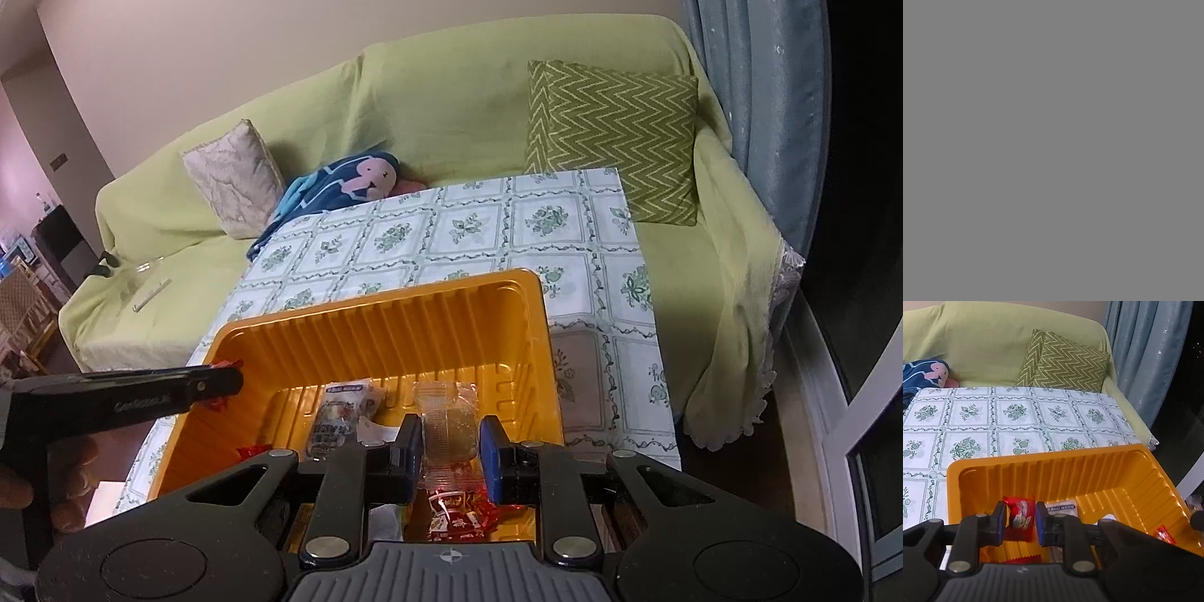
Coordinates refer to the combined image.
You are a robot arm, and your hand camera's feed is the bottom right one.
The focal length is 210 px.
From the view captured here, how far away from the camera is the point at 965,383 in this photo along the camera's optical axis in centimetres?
101.7

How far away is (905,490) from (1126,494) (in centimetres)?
31.8

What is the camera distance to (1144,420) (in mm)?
1017

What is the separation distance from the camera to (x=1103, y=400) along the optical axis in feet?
1.692

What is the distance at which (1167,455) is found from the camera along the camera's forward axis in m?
1.257

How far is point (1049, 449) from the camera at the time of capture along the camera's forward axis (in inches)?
13.40

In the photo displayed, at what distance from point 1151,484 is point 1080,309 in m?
1.231

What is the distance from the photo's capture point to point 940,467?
26.8cm

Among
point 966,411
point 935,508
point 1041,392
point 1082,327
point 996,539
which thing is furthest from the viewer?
point 1082,327

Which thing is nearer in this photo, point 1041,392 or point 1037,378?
point 1041,392

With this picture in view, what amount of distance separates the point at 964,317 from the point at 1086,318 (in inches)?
29.17

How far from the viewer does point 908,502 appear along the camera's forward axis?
0.215 metres

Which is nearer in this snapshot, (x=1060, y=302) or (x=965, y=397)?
(x=965, y=397)

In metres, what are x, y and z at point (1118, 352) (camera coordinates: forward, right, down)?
(1.089, 0.391, -0.565)

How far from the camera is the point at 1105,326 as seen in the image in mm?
1151

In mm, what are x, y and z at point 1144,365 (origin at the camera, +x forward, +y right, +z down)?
(905, 456, -411)

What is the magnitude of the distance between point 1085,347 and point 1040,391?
650 millimetres
